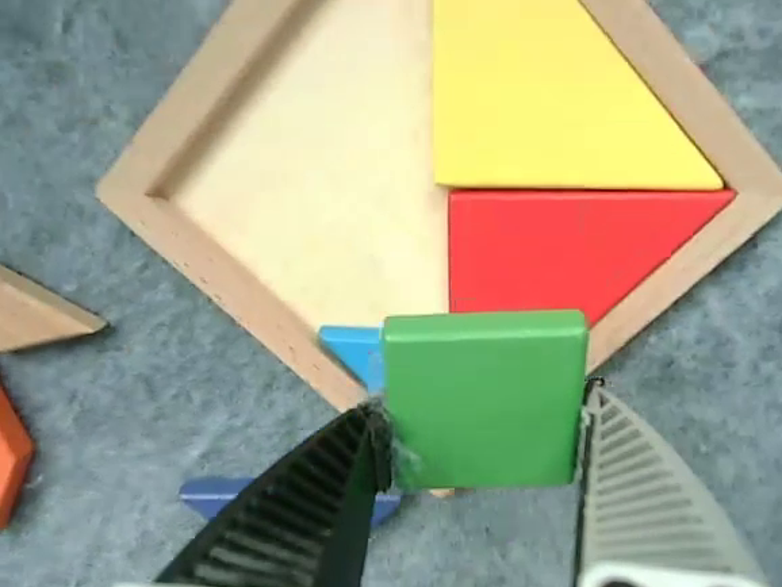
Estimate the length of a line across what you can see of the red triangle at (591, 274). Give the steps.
Real span ≈ 3.4 cm
Edge pixels: (591, 192), (592, 327)
Span in the image = √((592 - 591)² + (327 - 192)²) = 135 px
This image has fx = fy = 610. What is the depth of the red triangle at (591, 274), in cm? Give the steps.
Depth = focal length · real span / span in the image = 610 · 3.4 / 135 = 15.4 cm
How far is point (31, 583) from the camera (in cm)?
20.4
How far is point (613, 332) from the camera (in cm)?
15.7
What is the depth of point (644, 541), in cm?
8.3
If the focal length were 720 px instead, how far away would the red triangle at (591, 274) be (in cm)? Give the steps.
Depth = focal length · real span / span in the image = 720 · 3.4 / 135 = 18.1 cm
